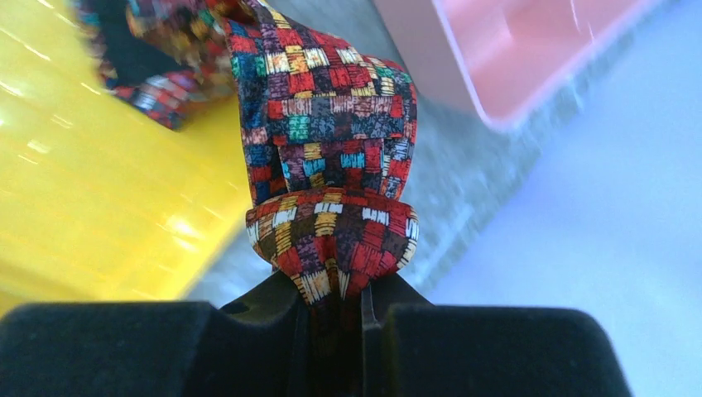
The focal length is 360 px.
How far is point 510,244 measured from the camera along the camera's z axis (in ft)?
1.329

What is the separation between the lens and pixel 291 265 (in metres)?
0.088

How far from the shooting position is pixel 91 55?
20.5 cm

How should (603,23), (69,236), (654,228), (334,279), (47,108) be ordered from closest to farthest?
(334,279) < (47,108) < (69,236) < (603,23) < (654,228)

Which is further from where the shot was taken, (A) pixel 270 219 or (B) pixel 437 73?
(B) pixel 437 73

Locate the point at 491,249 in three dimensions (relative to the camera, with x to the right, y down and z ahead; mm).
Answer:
(156, 61, 417)

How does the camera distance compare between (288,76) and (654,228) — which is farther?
(654,228)

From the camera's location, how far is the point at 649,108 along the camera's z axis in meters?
0.388

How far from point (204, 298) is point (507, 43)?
1.129 ft

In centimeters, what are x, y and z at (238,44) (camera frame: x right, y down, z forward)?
(-3.3, -4.2, 9.9)

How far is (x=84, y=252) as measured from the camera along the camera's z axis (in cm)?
23.8

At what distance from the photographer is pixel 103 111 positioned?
217 millimetres

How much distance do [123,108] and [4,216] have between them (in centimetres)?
9.4

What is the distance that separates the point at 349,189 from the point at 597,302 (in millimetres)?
321

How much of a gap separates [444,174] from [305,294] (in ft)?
0.947

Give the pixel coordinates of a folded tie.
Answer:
[331,124]

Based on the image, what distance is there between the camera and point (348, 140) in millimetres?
104

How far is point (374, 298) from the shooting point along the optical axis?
0.080 meters
